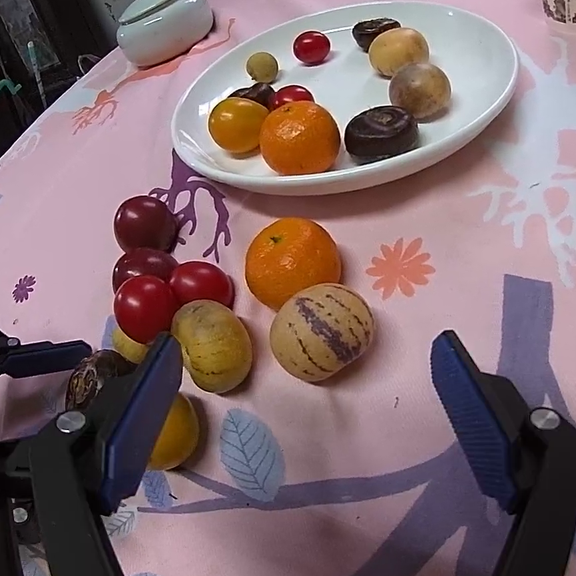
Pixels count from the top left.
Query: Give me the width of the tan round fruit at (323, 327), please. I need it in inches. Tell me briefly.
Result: Just about 1.6 inches.
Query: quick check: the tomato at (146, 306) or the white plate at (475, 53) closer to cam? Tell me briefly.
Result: The nearer one is the tomato.
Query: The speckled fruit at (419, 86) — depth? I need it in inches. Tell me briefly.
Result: 9.0 inches from the camera.
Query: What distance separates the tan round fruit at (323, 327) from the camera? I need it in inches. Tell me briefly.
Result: About 5.6 inches from the camera.
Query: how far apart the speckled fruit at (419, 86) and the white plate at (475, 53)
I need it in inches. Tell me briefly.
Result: Best guess: 3.4 inches.
